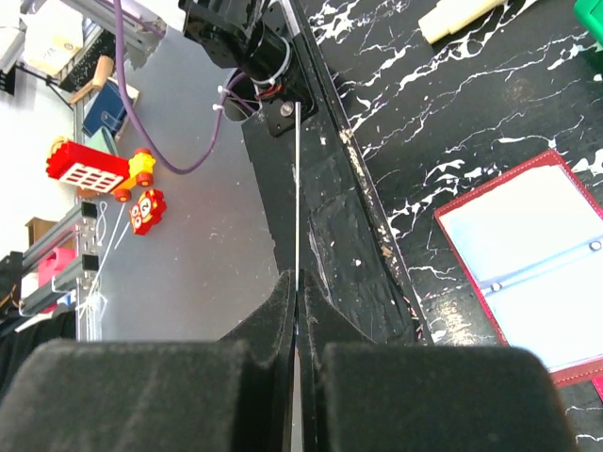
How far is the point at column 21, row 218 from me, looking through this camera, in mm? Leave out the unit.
2139
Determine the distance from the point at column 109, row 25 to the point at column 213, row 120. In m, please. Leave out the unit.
0.308
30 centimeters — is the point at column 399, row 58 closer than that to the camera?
no
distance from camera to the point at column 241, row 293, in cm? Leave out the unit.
45.1
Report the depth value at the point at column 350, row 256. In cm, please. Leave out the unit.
38.0
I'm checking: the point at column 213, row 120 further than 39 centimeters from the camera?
yes
